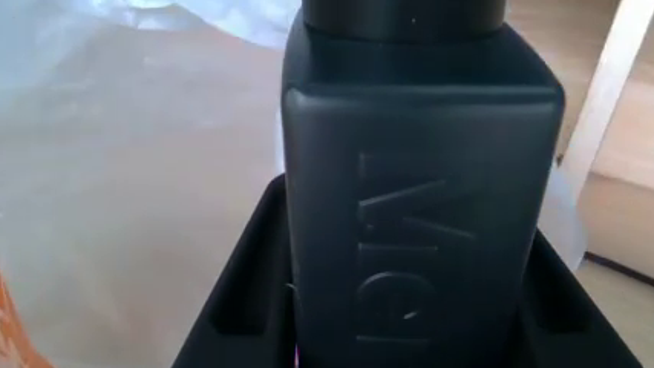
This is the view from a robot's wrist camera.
1. Is the surface at (135,144) nearer to the point the photo was taken from than the dark bottle near (414,256)?
No.
2. need distance the dark bottle near (414,256) to the surface at (539,359)
26mm.
3. Which one's further back, the surface at (327,94) or the surface at (175,292)?
The surface at (175,292).
